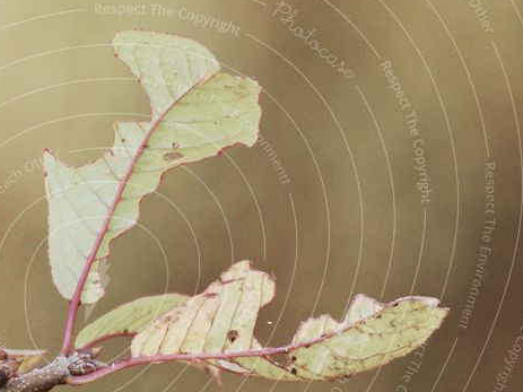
Query: Give the depth of the green leaf at x=310, y=345 relative to the camera. Measure in centimeters. A rough figure will do.
Result: 31 cm
Query: Depth to the surface at x=497, y=163, please. Measure in centimeters. A rough figure will do.
Result: 34 cm
Query: What's the distance to the surface at x=119, y=323 from the camera position in centimeters? A rough figure will do.
Result: 31 cm
Query: How far from the green leaf at x=310, y=345 is the surface at x=258, y=200 in centimeters? A rough figure will do.
Result: 4 cm
